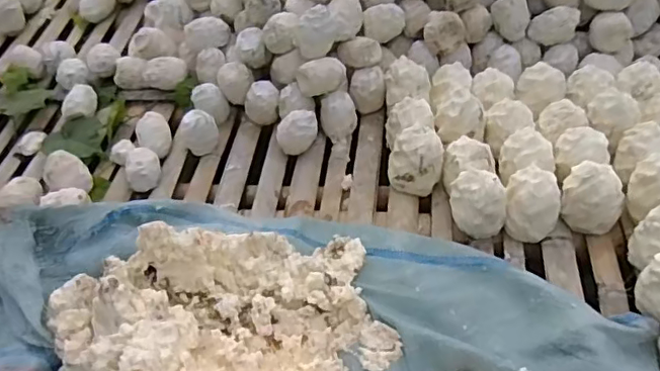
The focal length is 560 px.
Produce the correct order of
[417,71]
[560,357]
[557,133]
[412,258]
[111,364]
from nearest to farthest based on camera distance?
1. [111,364]
2. [560,357]
3. [412,258]
4. [557,133]
5. [417,71]

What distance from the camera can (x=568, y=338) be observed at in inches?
28.17

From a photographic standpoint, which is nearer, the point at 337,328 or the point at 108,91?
the point at 337,328

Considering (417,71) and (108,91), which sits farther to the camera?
(108,91)

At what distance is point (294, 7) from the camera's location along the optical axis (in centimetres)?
110.2

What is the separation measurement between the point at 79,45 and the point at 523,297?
3.715ft

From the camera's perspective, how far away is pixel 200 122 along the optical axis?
1.021 metres

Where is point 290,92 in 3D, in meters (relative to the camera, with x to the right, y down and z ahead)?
(-0.072, -0.166, 1.040)

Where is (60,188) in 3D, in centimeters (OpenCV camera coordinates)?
(-46.3, 0.7, 97.5)

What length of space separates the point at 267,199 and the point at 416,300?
325 mm

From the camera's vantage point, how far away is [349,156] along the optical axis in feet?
3.402

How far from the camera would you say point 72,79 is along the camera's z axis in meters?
1.159

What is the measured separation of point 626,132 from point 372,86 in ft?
1.422

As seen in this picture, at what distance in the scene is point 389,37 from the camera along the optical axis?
1.100 metres

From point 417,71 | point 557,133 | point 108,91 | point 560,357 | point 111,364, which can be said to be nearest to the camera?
point 111,364

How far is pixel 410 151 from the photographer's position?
90.5 cm

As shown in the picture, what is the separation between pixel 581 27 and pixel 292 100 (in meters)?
0.573

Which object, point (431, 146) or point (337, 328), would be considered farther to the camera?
point (431, 146)

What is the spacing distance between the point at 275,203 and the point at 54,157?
387 mm

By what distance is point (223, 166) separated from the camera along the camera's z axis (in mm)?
1050

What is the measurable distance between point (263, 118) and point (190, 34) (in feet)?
0.805

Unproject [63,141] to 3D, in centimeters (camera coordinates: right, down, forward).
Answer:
(-51.0, -8.3, 109.3)

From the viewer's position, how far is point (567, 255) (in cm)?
84.8
